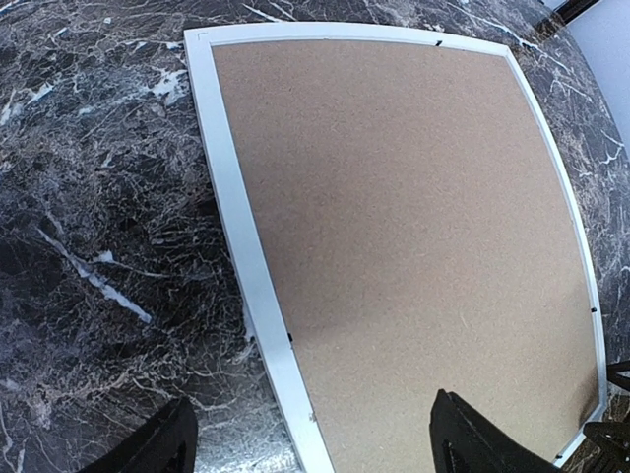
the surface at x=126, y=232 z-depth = 6.5 inches
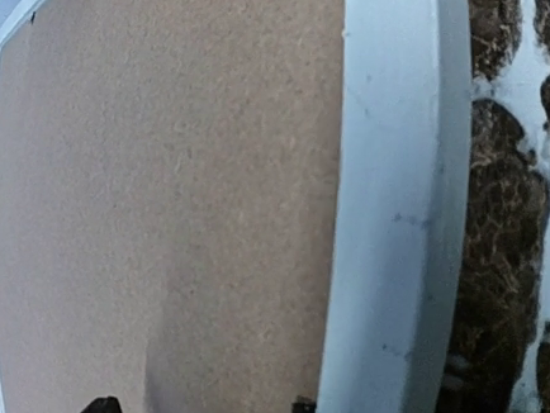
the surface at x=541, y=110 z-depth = 3.2 inches
